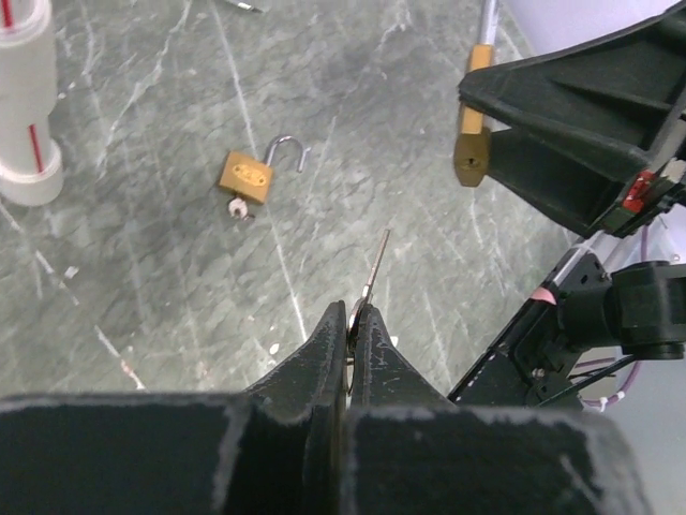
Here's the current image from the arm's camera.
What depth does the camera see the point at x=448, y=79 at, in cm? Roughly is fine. 51
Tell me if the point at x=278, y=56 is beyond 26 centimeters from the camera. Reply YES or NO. YES
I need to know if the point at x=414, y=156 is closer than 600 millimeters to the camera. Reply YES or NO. YES
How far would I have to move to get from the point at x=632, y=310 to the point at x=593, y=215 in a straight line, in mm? 222
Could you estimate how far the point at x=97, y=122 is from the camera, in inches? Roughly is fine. 13
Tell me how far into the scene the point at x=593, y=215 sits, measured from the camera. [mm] 231
